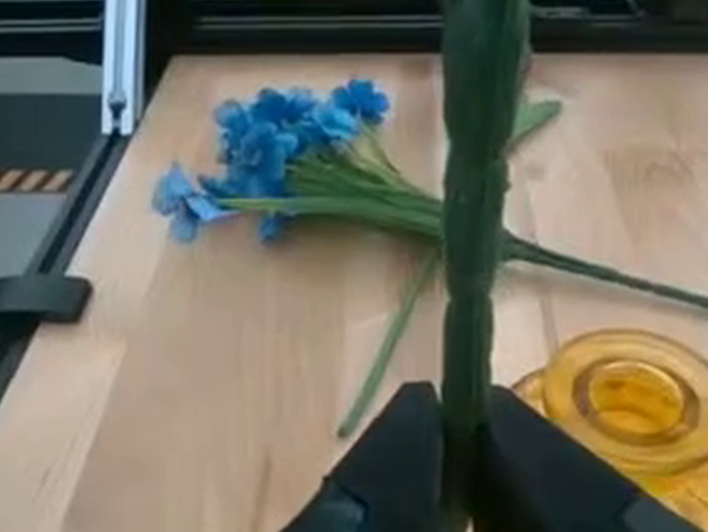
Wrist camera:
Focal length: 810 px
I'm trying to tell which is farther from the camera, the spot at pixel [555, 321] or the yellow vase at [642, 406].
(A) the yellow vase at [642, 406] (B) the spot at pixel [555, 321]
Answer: B
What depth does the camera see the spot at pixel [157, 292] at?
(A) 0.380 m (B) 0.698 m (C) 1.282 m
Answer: A
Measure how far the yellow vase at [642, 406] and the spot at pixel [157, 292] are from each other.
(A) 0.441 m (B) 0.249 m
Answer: B
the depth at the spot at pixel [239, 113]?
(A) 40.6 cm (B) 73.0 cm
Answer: A
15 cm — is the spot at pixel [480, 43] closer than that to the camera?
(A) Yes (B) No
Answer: A
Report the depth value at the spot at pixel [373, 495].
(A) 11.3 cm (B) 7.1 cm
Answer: B
